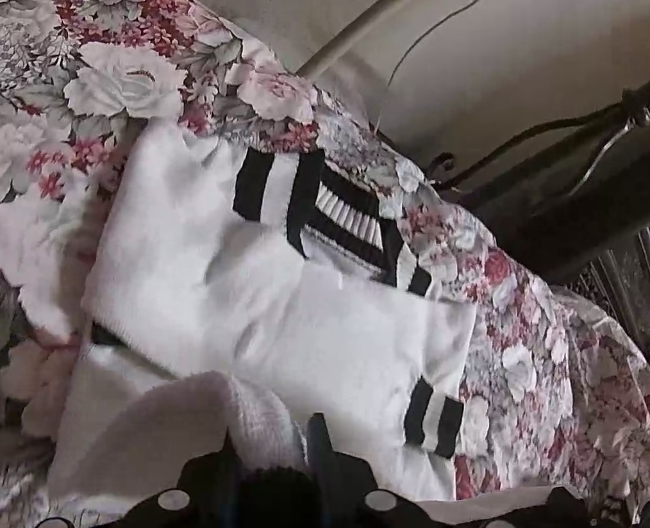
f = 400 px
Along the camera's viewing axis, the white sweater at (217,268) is 10.1 inches out.
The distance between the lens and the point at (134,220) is 8.0 inches.
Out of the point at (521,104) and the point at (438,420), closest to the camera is the point at (438,420).
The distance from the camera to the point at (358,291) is 12.9 inches.
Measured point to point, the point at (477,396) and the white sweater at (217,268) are 12.3 inches apart.
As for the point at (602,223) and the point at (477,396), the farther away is the point at (602,223).
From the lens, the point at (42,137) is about 7.7 inches away.
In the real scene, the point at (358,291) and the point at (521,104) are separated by 28.4 inches, point to point.
